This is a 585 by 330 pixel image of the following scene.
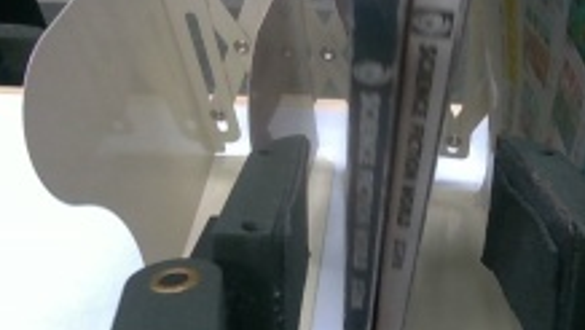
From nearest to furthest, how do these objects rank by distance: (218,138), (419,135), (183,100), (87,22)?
(419,135), (87,22), (183,100), (218,138)

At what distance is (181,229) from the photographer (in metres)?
0.359

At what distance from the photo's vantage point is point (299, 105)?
322 mm

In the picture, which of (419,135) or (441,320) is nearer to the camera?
(419,135)

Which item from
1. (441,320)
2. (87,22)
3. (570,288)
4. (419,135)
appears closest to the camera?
(570,288)

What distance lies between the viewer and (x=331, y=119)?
16.51 inches

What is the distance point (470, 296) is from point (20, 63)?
1.555 m

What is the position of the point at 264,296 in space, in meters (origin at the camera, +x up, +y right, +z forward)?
(-0.016, -0.003, 0.074)

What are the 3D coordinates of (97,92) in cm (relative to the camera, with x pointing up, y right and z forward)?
(3.2, -8.5, 26.5)

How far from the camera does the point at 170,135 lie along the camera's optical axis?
341 millimetres

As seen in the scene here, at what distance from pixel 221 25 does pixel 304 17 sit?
5.1 cm

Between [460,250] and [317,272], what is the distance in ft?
0.275

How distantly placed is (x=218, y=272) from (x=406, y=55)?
1.46 inches

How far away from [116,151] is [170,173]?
0.061 metres

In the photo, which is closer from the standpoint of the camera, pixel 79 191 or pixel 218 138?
pixel 79 191

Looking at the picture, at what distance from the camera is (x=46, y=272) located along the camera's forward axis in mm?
371

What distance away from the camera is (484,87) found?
303 millimetres

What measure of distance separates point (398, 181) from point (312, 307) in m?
0.238

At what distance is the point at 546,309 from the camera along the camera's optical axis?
77mm

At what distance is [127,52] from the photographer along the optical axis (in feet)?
0.947

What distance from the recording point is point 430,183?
108 millimetres

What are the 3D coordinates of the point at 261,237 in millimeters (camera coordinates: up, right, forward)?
(-9, -4, 72)
